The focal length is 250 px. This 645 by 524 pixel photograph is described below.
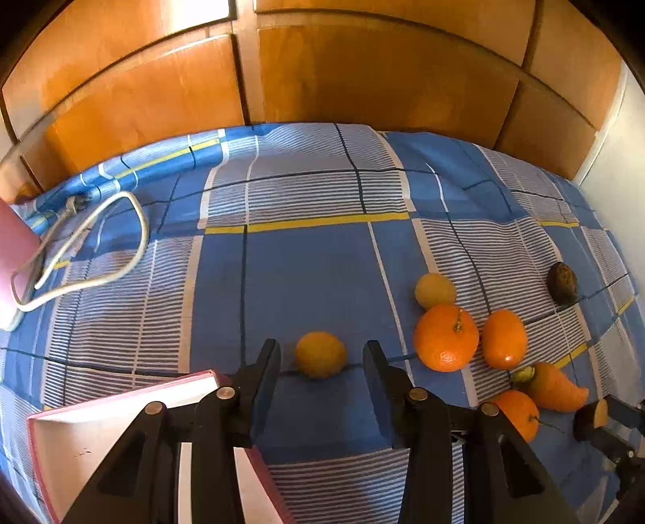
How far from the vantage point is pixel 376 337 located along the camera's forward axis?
0.475ft

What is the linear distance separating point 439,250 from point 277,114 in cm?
23.3

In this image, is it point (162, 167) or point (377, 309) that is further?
point (162, 167)

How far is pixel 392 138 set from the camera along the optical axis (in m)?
0.246

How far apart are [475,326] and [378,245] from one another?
9.1cm

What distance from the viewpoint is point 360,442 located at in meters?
0.112

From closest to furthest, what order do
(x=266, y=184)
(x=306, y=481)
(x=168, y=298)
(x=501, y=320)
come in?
1. (x=306, y=481)
2. (x=501, y=320)
3. (x=168, y=298)
4. (x=266, y=184)

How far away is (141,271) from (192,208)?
0.070m

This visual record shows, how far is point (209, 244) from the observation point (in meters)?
0.172

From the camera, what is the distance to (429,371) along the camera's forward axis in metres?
0.134

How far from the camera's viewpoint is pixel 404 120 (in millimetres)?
262

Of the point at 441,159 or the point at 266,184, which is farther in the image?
the point at 441,159

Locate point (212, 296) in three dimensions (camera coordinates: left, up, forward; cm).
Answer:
(7.0, -1.0, 15.2)

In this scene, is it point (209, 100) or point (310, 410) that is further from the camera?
point (209, 100)

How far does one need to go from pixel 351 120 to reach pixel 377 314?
0.802 feet

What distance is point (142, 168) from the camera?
228mm

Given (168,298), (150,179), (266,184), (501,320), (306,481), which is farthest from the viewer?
(150,179)

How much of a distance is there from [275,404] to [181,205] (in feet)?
0.601

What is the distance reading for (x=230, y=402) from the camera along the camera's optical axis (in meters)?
0.071

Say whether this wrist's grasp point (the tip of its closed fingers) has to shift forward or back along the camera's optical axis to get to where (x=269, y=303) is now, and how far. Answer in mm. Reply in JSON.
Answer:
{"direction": "forward", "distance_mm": 23}

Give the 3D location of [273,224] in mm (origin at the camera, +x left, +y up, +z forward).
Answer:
(36, 44, 185)

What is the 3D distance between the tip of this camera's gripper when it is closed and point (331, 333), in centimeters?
0.9

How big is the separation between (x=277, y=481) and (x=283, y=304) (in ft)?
0.349

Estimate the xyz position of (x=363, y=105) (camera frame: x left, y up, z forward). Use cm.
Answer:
(-5.3, 21.3, 24.2)

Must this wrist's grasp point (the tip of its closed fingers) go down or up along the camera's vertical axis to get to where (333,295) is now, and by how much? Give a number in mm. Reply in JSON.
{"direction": "up", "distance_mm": 25}

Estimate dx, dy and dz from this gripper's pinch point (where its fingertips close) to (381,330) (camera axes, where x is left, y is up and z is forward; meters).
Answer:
(-0.038, 0.004, 0.017)

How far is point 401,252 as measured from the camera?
0.578ft
